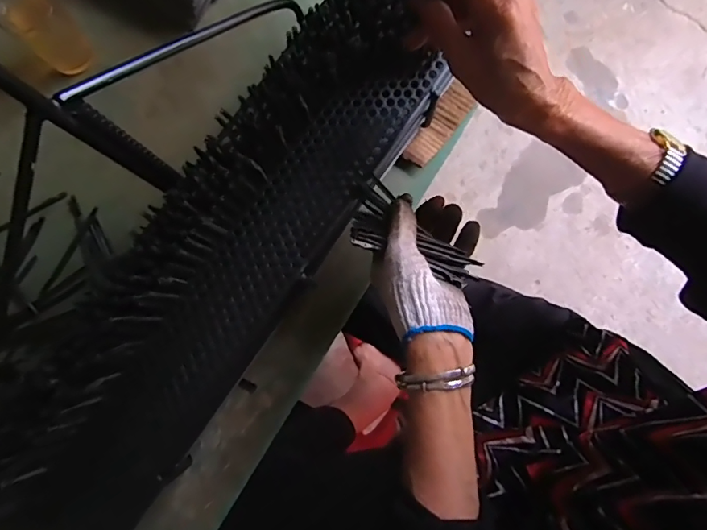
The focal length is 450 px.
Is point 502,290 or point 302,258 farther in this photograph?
point 502,290

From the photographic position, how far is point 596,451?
0.319 meters

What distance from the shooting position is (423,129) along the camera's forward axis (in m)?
0.501

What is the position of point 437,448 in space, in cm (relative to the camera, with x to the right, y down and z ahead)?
(6.3, 13.4, 33.3)

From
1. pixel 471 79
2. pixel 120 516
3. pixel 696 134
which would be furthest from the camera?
pixel 696 134

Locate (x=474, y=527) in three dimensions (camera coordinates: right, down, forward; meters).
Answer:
(0.087, 0.187, 0.324)

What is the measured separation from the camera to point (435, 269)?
0.391 metres

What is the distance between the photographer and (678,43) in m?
1.164

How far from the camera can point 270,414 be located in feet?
1.593

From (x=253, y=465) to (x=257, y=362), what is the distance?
10.6 cm

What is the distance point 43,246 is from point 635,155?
58.3cm

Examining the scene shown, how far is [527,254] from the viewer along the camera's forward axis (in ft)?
3.599

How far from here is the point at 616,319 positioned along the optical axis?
1080 mm

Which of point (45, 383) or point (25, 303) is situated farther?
point (25, 303)

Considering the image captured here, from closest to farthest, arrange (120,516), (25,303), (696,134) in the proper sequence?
(120,516)
(25,303)
(696,134)

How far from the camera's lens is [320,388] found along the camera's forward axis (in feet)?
3.402

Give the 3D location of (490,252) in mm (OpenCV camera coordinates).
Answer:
(334, -31, 1071)

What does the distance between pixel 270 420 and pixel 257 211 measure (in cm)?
22.3

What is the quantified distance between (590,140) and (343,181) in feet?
0.698

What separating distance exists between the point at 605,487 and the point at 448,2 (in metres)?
0.357

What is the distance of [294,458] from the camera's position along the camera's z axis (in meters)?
0.703

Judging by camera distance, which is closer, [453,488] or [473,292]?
[453,488]

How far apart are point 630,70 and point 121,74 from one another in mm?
1306
